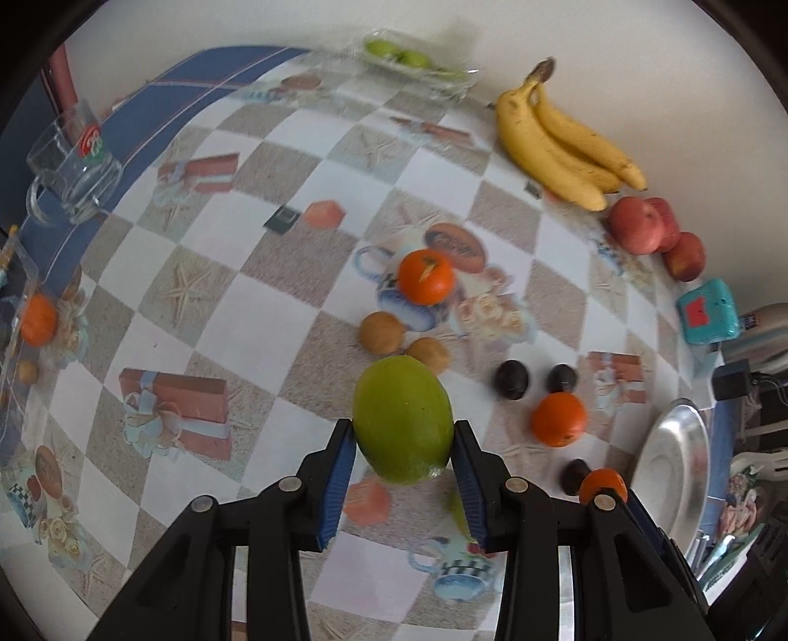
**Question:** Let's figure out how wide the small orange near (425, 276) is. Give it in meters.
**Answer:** ~0.036 m

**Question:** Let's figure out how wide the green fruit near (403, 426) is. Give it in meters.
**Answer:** ~0.036 m

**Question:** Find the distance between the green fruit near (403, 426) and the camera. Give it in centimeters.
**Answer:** ~9.8 cm

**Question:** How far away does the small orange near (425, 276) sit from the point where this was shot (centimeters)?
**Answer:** ~17.8 cm

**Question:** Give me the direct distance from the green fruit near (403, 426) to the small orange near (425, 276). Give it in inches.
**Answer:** ~4.2 in

